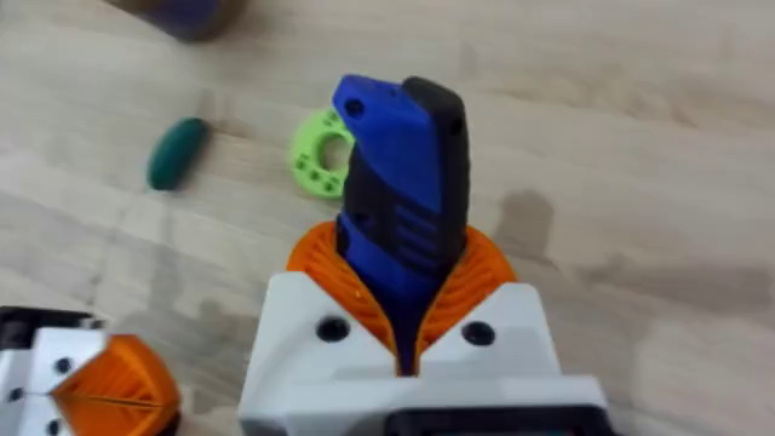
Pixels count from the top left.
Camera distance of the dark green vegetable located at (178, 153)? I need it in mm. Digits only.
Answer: 463
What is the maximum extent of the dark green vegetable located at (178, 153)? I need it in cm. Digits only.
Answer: 9
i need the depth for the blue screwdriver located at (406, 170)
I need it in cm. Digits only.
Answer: 14
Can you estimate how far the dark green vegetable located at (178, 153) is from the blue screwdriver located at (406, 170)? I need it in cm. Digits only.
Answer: 40
